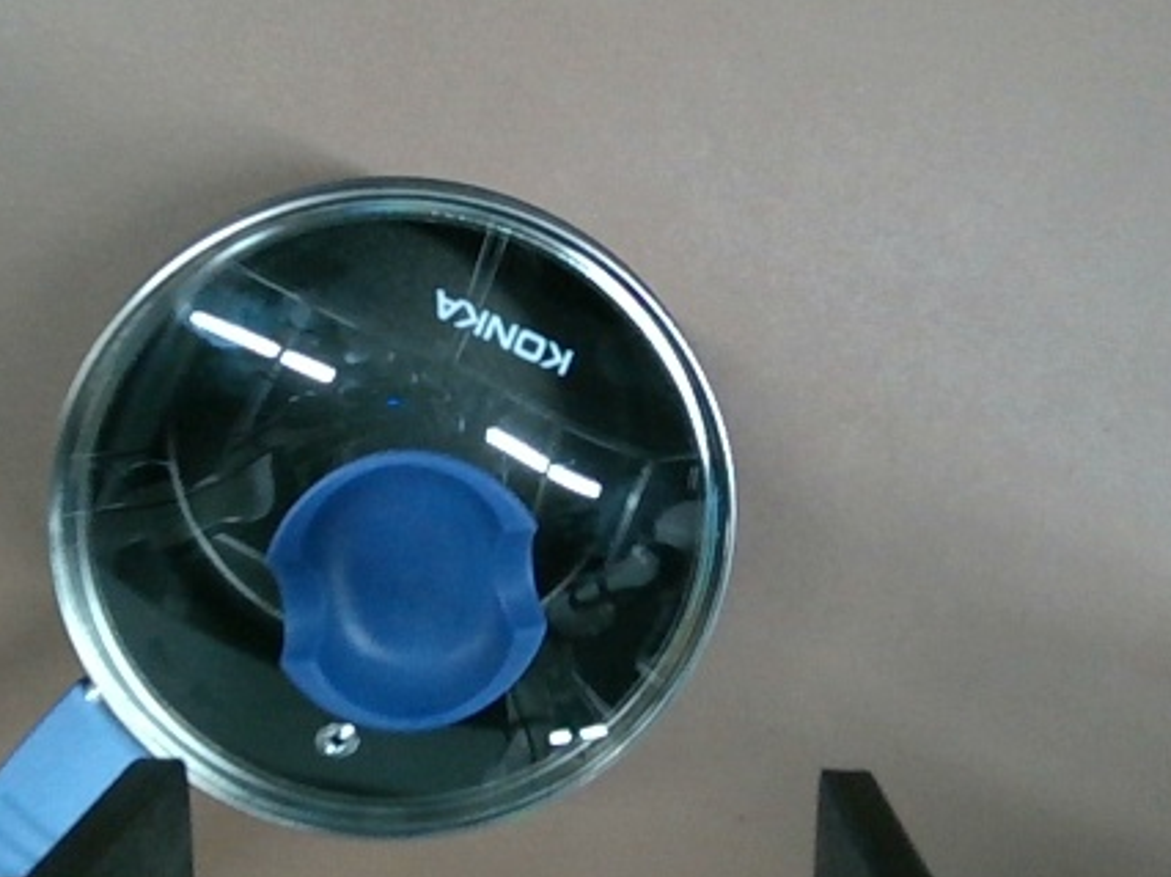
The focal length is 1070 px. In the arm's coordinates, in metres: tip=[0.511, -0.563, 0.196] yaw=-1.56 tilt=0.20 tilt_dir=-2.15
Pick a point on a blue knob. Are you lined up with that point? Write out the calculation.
Blue knob: pixel (402, 559)
Where the gripper would land: (472, 655)
Offset right in the image ≈ -0.014 m
Offset up in the image ≈ 0.020 m
Image right, in the arm's axes = (cos(yaw), sin(yaw)) = (cos(-1.56), sin(-1.56)) = (0.011, -1.000)
Image up, in the arm's axes = (-sin(yaw), cos(yaw)) = (1.000, 0.011)
Move = offset right * image right + offset up * image up = -0.014 * (0.011, -1.000) + 0.020 * (1.000, 0.011) = (0.020, 0.014) m
Goal = tip + move = (0.511, -0.563) + (0.020, 0.014) = (0.531, -0.549) m
Distance to move = sqrt(0.020^2 + 0.014^2) = 0.024 m
Lined up (within 0.02 m)? 0.024 >= 0.02, so no
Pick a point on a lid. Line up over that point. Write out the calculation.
Lid: pixel (394, 490)
Where the gripper would land: (472, 655)
Offset right in the image ≈ -0.015 m
Offset up in the image ≈ 0.037 m
Image right, in the arm's axes = (cos(yaw), sin(yaw)) = (cos(-1.56), sin(-1.56)) = (0.011, -1.000)
Image up, in the arm's axes = (-sin(yaw), cos(yaw)) = (1.000, 0.011)
Move = offset right * image right + offset up * image up = -0.015 * (0.011, -1.000) + 0.037 * (1.000, 0.011) = (0.037, 0.015) m
Goal = tip + move = (0.511, -0.563) + (0.037, 0.015) = (0.548, -0.548) m
Distance to move = sqrt(0.037^2 + 0.015^2) = 0.040 m
Lined up to begin with (within 0.02 m)? 0.040 >= 0.02, so no
